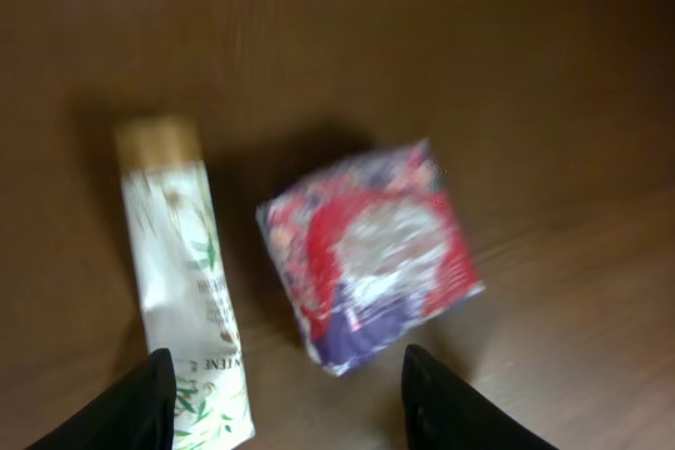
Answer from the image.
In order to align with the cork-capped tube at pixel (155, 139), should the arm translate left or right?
Hmm, left.
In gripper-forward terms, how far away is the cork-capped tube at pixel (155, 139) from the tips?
14.5 cm in the pointing direction.
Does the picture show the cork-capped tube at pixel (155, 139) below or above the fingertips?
In the picture, the cork-capped tube at pixel (155, 139) is above the fingertips.
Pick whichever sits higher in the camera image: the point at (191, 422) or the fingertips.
In the camera image, the fingertips appear higher than the point at (191, 422).
